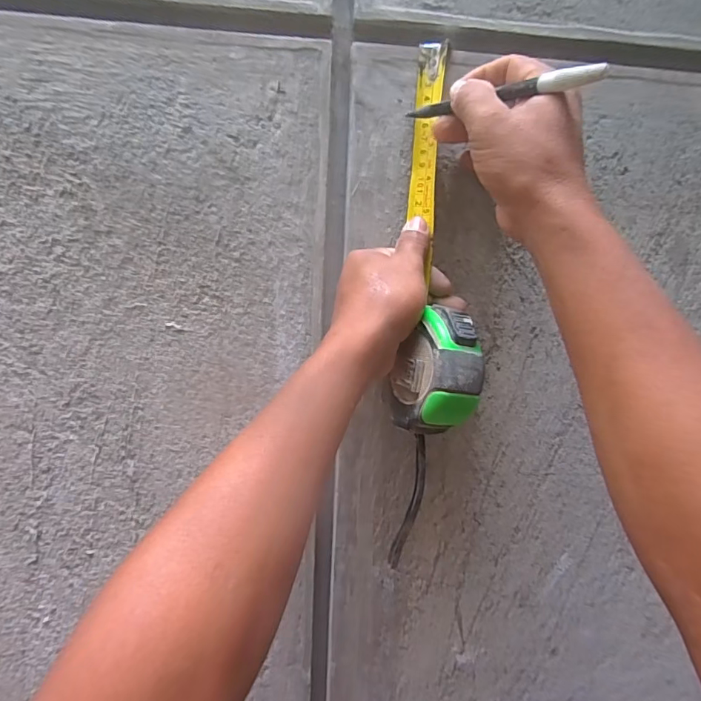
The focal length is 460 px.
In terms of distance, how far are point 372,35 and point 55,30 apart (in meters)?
0.231

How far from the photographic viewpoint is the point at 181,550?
0.662ft

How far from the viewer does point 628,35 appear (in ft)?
1.210

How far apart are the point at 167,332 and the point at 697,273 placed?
460 millimetres

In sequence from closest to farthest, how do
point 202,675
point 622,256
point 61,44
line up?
1. point 202,675
2. point 622,256
3. point 61,44

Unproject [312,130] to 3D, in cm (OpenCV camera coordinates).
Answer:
(-3.0, -17.1, 36.0)

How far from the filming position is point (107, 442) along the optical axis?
1.263ft

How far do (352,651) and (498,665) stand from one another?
14.8 cm

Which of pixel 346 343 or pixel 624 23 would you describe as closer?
pixel 346 343

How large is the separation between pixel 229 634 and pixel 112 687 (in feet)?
0.147

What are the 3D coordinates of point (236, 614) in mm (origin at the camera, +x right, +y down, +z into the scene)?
(-49, 113, 199)

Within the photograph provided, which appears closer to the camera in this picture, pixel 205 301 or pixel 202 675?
pixel 202 675

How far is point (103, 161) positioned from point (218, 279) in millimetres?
120

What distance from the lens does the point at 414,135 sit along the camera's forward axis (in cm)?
36.7

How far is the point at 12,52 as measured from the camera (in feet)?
1.095

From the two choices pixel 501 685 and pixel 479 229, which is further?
pixel 501 685

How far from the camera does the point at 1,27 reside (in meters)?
0.331

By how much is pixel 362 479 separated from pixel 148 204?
0.288m

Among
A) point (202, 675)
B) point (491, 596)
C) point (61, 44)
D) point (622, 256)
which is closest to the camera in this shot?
point (202, 675)

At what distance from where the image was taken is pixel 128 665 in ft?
0.561

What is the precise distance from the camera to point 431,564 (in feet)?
1.430

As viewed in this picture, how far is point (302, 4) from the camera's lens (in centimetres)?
34.5

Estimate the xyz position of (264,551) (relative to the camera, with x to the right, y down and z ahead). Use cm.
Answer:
(-4.0, 9.3, 21.5)
